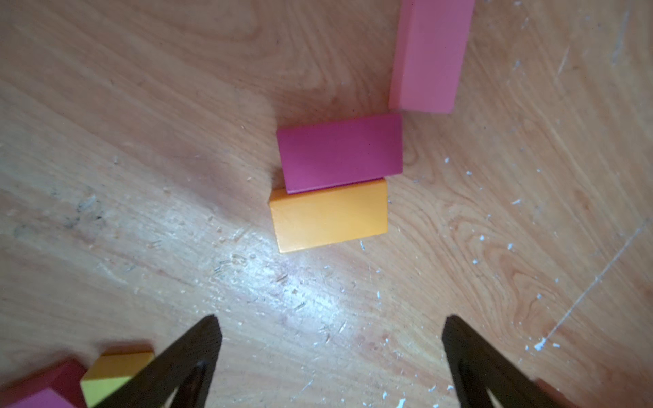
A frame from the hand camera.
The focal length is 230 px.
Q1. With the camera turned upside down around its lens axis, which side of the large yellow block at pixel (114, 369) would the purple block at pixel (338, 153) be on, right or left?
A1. left

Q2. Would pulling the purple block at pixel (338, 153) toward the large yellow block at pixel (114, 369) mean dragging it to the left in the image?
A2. yes

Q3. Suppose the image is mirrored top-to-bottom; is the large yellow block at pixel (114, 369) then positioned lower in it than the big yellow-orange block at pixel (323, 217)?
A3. no

